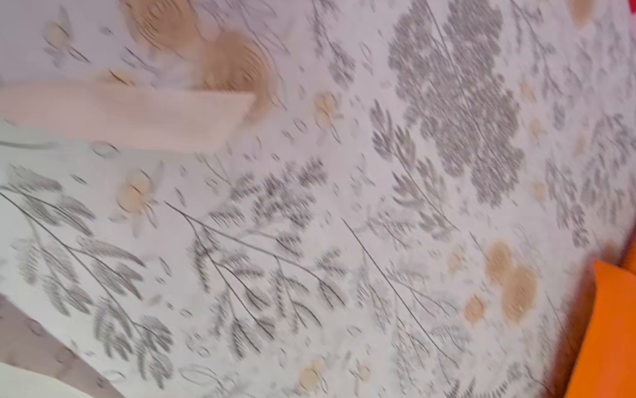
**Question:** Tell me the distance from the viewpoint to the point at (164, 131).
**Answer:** 174 mm.

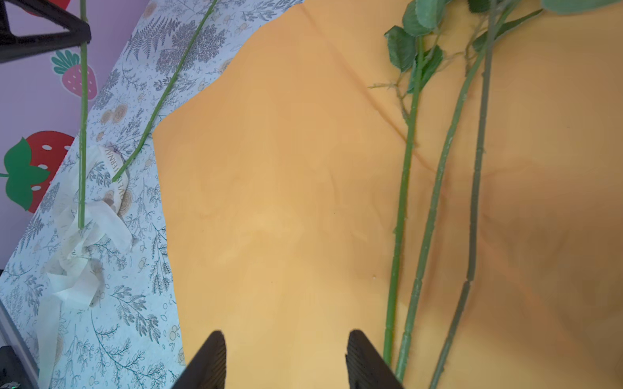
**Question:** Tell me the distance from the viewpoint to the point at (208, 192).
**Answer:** 311 mm.

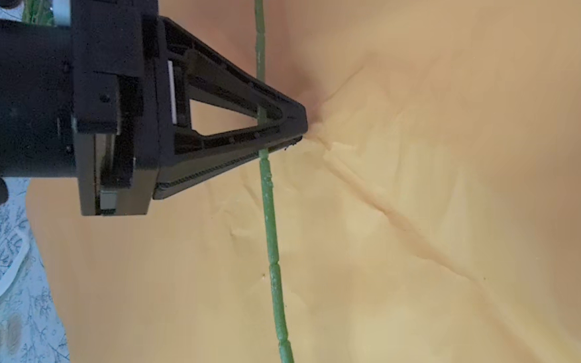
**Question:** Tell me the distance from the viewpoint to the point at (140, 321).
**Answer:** 364 mm.

